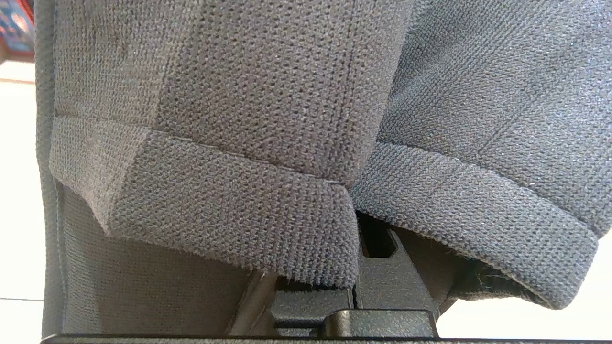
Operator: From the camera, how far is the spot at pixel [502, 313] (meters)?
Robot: 0.691 m or so.
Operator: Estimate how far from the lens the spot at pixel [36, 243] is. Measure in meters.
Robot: Around 0.703 m.
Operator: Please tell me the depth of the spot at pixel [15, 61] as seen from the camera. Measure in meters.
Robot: It's about 0.941 m away.
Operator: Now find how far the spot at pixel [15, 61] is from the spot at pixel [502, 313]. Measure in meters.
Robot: Straight line: 1.512 m.
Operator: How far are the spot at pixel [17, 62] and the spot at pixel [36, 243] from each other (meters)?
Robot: That's roughly 0.610 m.
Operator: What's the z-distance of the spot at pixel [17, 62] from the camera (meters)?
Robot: 0.938 m or so.
